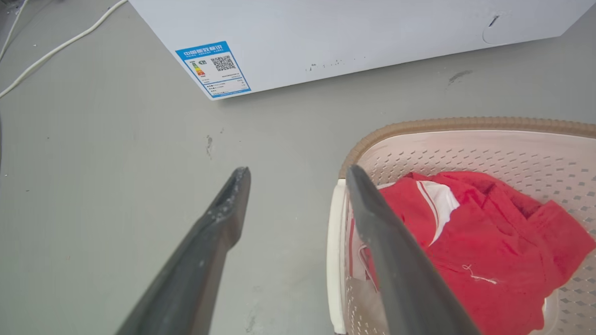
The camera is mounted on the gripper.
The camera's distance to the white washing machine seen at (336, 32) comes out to 31.8 centimetres.
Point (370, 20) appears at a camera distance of 30.6 centimetres.
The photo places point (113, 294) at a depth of 38.2 centimetres.
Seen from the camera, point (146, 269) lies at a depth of 38.6 centimetres.
